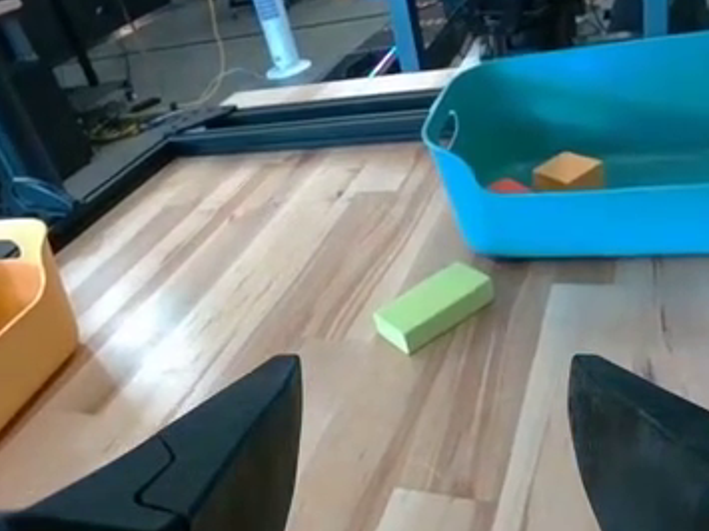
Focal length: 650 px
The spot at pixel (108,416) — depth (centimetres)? 35.4
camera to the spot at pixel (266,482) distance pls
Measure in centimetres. 8.2
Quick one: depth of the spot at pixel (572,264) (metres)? 0.363
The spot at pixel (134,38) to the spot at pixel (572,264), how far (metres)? 5.156
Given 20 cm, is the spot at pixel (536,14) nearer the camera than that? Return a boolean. False
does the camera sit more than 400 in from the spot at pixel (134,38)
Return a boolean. False
